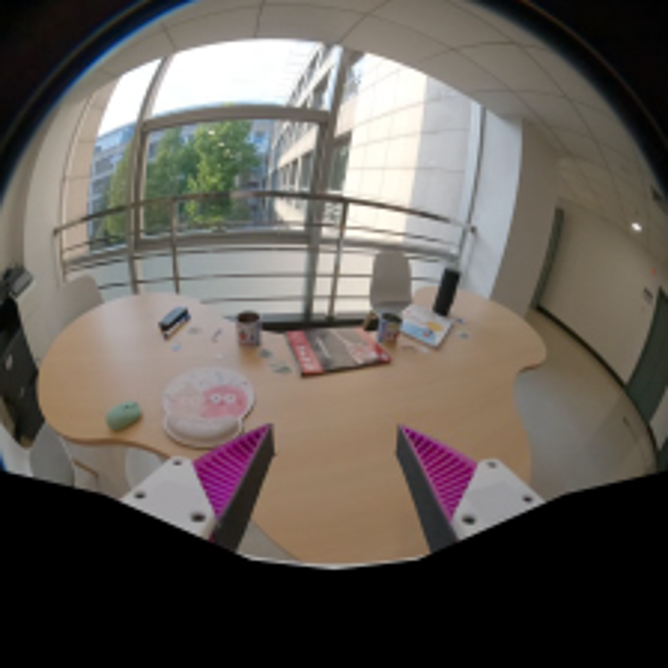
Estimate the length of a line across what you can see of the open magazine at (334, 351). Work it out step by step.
Real size ~ 28.2 cm
Endpoints: (293, 351), (386, 351)
Apparent size = 386 - 293 = 93 px
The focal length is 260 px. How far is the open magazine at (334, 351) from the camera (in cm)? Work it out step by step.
Depth = focal length * real size / apparent size = 260 * 28.2 / 93 = 78.8 cm
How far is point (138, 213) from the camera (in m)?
1.419
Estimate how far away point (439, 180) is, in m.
2.178
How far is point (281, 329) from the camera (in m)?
2.237
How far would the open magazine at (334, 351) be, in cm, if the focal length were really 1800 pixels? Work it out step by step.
Depth = focal length * real size / apparent size = 1800 * 28.2 / 93 = 545.8 cm
